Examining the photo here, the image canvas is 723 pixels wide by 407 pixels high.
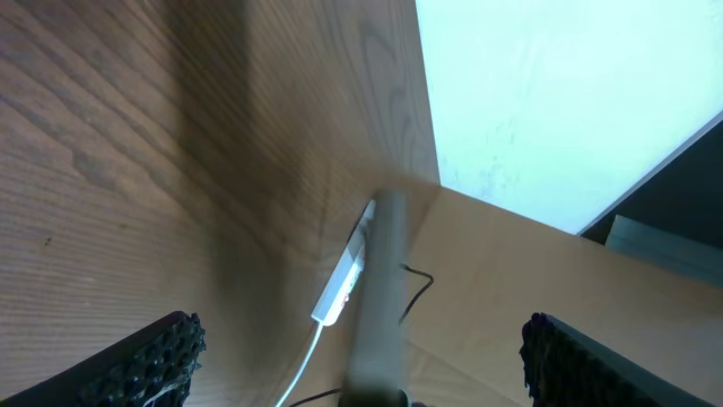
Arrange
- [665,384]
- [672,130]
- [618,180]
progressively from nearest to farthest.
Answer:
1. [665,384]
2. [672,130]
3. [618,180]

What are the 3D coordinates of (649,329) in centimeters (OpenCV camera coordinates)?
(59.9, 26.5, 76.4)

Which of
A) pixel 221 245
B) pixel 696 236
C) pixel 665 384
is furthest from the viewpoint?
pixel 696 236

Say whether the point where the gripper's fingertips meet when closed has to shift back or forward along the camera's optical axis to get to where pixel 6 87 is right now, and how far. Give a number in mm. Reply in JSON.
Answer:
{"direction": "forward", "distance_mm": 58}

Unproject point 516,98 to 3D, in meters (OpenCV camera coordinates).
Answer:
(0.224, -0.154, 0.538)

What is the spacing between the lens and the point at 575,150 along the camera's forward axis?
0.583m

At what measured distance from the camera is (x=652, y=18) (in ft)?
1.112

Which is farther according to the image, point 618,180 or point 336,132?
point 618,180

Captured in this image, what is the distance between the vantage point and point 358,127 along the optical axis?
452 mm

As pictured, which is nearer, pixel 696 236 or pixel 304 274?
pixel 304 274

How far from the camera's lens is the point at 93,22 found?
0.170m

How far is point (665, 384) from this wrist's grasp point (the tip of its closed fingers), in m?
0.062

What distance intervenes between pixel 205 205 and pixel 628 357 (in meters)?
0.888

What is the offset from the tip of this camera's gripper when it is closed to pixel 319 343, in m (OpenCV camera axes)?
(-0.077, 0.206, 0.535)

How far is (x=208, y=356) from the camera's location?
35.8 centimetres

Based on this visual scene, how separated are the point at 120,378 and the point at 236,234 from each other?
10.38 inches

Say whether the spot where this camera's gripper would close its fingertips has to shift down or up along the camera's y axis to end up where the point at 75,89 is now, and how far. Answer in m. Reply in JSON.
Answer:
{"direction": "up", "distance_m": 0.088}

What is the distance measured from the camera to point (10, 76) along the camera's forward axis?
0.153 metres

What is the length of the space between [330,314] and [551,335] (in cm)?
49.4

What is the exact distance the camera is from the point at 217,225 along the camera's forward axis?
11.75 inches

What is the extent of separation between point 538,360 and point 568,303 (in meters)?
0.853

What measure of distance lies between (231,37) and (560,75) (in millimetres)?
400

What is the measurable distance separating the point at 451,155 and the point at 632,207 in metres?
0.397

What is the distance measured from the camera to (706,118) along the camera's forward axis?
1.349ft

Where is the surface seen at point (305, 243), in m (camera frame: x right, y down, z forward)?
(-0.072, 0.049, 0.451)

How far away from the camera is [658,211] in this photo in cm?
74.9

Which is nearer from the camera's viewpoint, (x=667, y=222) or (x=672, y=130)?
(x=672, y=130)
